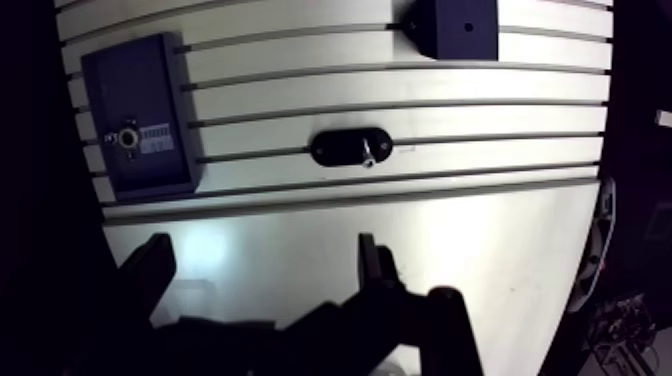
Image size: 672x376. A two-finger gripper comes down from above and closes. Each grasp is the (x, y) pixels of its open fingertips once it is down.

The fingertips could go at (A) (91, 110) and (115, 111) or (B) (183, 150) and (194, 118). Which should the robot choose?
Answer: A

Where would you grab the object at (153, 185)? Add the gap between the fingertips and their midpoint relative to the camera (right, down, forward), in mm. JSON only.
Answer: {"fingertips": [[173, 138], [205, 130]], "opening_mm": 46, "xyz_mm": [-184, -82, 465]}

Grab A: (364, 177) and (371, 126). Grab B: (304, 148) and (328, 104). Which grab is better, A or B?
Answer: A

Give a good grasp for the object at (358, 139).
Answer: [[352, 127], [365, 178]]

